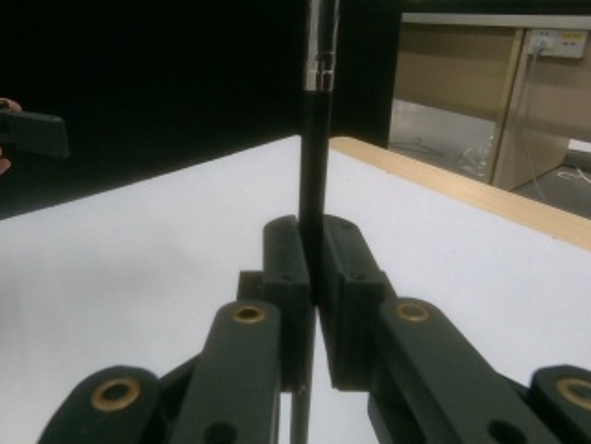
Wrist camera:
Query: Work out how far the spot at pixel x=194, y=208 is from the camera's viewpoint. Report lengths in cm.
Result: about 46.0 cm
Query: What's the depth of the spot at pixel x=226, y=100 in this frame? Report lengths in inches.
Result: about 38.6 in
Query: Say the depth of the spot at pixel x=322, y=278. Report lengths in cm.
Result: about 9.4 cm
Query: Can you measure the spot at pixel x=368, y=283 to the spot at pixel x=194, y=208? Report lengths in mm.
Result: about 407 mm
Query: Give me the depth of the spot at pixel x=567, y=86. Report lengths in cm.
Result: about 142.5 cm
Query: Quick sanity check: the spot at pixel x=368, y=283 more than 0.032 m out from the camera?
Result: yes
